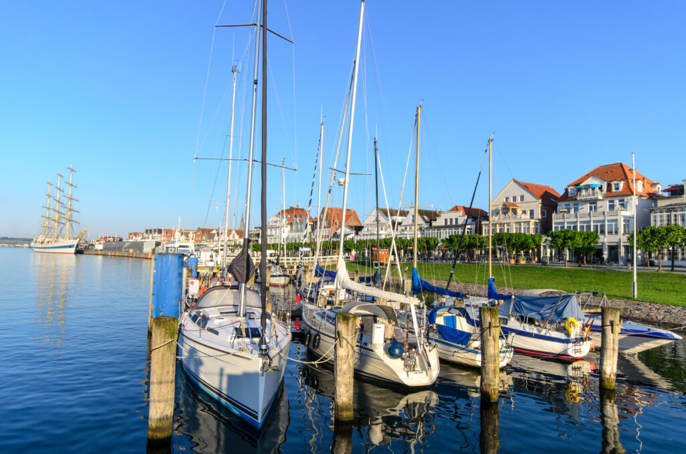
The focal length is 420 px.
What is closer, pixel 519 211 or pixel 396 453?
pixel 396 453

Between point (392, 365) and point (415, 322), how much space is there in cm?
183

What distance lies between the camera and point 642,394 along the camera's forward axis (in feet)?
53.3

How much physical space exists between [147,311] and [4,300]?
15.4 m

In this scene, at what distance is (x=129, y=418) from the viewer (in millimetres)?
13203

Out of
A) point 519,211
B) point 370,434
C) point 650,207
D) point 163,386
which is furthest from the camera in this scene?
point 519,211

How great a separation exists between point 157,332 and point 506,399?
41.7 ft

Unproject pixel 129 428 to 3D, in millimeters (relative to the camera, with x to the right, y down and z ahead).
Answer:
(-6385, 6044, 12461)

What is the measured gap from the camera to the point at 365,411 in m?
14.3

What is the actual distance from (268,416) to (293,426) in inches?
35.4

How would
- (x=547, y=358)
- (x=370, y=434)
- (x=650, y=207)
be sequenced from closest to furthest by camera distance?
(x=370, y=434) → (x=547, y=358) → (x=650, y=207)

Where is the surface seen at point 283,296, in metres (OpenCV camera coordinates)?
(-6.54, 7.63, 45.41)

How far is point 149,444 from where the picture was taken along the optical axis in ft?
35.1

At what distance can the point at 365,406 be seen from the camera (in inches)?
580

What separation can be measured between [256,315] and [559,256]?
70.4 metres

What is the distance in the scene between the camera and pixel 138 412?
13.8 meters

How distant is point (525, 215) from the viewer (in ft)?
258

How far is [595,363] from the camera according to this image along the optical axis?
69.7 ft

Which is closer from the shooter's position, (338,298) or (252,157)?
(252,157)

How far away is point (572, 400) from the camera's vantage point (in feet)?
51.9

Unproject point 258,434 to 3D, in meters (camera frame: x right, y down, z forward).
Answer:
(-2.46, 6.08, 12.16)

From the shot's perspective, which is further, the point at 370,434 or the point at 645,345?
the point at 645,345

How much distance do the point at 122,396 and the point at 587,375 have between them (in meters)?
19.7
